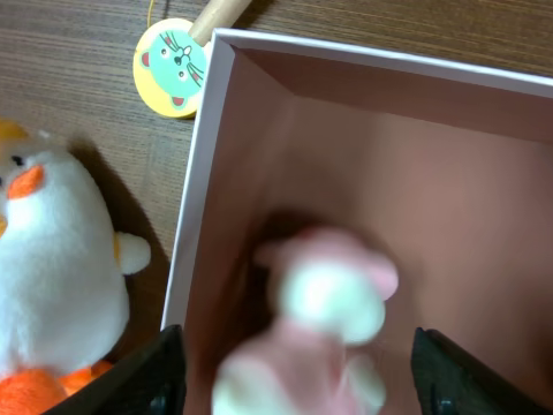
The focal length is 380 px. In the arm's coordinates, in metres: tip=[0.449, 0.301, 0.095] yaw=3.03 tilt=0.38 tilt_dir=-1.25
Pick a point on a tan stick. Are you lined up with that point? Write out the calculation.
Tan stick: at (201, 30)
Going straight down, the gripper lands at: (334, 277)
Offset right in the image ≈ -0.071 m
Offset up in the image ≈ 0.115 m
Image right, in the arm's axes = (cos(yaw), sin(yaw)) = (cos(3.03), sin(3.03)) = (-0.994, 0.111)
Image up, in the arm's axes = (-sin(yaw), cos(yaw)) = (-0.111, -0.994)
Move = offset right × image right + offset up × image up = -0.071 × (-0.994, 0.111) + 0.115 × (-0.111, -0.994) = (0.058, -0.122) m
New position = tip + move = (0.449, 0.301) + (0.058, -0.122) = (0.507, 0.179) m
Length of the move = √(0.058² + (-0.122)²) = 0.135 m
Lined up (within 0.02 m)? 0.135 ≥ 0.02, so no
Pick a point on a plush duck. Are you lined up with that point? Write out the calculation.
Plush duck: at (37, 299)
Going straight down, the gripper lands at: (334, 277)
Offset right in the image ≈ -0.128 m
Offset up in the image ≈ -0.012 m
Image right, in the arm's axes = (cos(yaw), sin(yaw)) = (cos(3.03), sin(3.03)) = (-0.994, 0.111)
Image up, in the arm's axes = (-sin(yaw), cos(yaw)) = (-0.111, -0.994)
Move = offset right × image right + offset up × image up = -0.128 × (-0.994, 0.111) + (-0.012) × (-0.111, -0.994) = (0.129, -0.002) m
New position = tip + move = (0.449, 0.301) + (0.129, -0.002) = (0.578, 0.299) m
Length of the move = √(0.129² + (-0.002)²) = 0.129 m
Lined up (within 0.02 m)? 0.129 ≥ 0.02, so no
